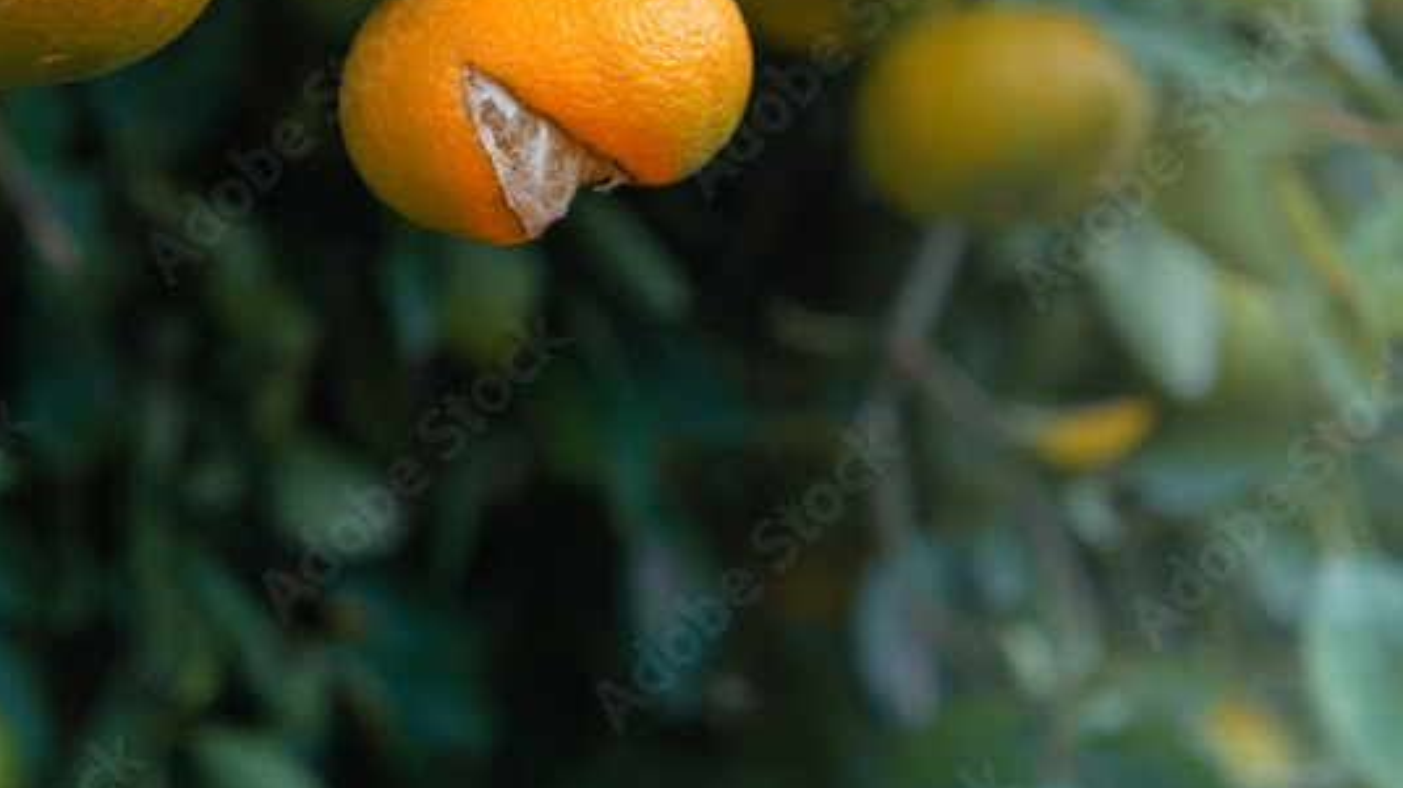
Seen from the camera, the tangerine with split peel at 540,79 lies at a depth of 33.1 cm.
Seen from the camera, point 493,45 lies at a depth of 33.1 cm.
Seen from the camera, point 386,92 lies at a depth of 33.6 cm.
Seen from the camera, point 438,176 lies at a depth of 33.2 cm.
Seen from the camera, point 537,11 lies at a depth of 33.3 cm.
